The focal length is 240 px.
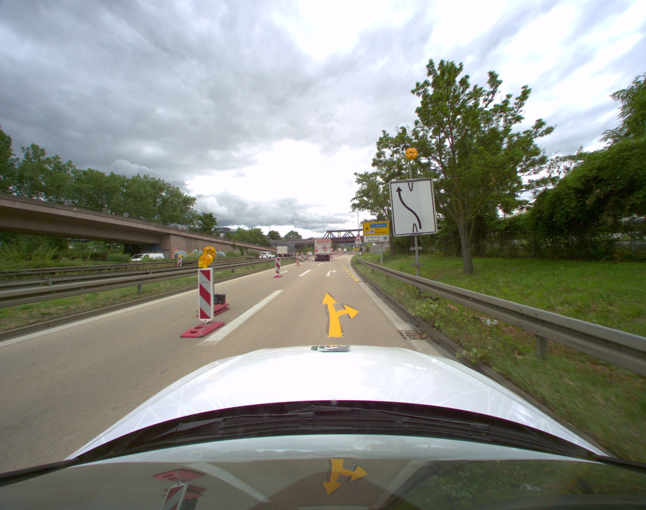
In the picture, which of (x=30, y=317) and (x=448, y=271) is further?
(x=448, y=271)

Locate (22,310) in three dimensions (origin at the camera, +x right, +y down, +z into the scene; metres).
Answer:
(-7.81, 1.44, 6.19)

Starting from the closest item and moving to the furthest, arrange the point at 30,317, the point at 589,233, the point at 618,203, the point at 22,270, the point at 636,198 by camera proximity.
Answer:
the point at 30,317, the point at 636,198, the point at 618,203, the point at 589,233, the point at 22,270

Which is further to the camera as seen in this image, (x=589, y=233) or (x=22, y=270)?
(x=22, y=270)

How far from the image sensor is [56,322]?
546cm

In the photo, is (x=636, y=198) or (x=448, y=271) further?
(x=448, y=271)

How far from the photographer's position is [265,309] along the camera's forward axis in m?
6.73

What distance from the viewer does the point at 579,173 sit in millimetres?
9412

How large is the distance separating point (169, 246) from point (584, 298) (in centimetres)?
4902

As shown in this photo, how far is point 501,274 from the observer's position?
9393 mm

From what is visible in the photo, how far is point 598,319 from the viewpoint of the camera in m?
4.19

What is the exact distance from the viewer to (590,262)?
8.84 meters

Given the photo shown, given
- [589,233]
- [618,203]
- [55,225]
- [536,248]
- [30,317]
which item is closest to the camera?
[30,317]

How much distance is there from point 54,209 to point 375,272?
114 feet

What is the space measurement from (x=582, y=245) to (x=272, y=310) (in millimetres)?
13468

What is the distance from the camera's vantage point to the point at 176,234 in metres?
43.2

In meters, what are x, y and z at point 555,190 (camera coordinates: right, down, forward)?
(9.15, -2.50, 9.69)

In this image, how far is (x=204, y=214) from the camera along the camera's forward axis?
70.3m

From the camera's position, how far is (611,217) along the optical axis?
894 centimetres

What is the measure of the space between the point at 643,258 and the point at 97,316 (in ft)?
56.5

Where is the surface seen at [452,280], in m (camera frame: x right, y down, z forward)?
(5.20, 1.10, 10.03)

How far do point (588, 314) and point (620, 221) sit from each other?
7805 mm

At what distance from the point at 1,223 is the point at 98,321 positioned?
32.6m
